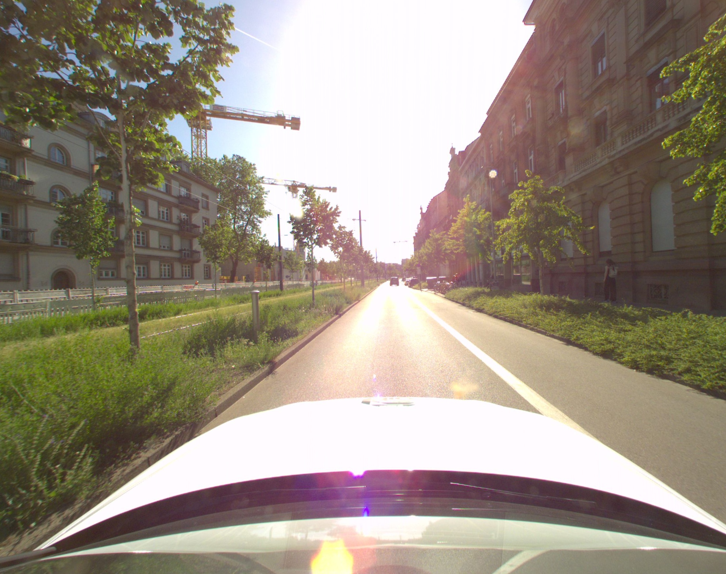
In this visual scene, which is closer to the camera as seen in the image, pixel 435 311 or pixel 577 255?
pixel 435 311

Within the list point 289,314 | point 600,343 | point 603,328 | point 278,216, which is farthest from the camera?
point 278,216

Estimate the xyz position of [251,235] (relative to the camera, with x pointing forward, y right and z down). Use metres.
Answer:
(53.09, -18.03, -8.33)

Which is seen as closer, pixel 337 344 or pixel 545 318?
pixel 337 344

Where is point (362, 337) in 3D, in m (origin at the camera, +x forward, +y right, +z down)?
(8.56, 0.01, 1.33)

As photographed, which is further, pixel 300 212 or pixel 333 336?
pixel 300 212

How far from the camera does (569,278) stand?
59.7 ft

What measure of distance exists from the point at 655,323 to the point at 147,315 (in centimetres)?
1847

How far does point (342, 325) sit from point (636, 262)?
12.9 metres

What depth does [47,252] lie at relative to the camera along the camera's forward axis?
2481cm

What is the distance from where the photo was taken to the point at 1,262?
2225 cm

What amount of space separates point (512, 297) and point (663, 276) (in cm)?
557

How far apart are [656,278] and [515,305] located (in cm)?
600

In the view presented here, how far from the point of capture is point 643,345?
538 cm

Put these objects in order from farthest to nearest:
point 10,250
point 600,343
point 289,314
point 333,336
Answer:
point 10,250 > point 289,314 > point 333,336 > point 600,343

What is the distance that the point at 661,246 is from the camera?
12.1m

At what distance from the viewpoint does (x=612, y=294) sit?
13328 millimetres

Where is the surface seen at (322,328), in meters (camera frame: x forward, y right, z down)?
(9.74, -1.17, 1.22)

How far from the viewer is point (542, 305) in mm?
10909

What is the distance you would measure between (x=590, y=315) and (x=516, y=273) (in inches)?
815

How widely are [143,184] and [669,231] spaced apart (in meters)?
16.6

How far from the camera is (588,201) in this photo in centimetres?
1608

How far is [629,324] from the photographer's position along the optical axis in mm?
6064
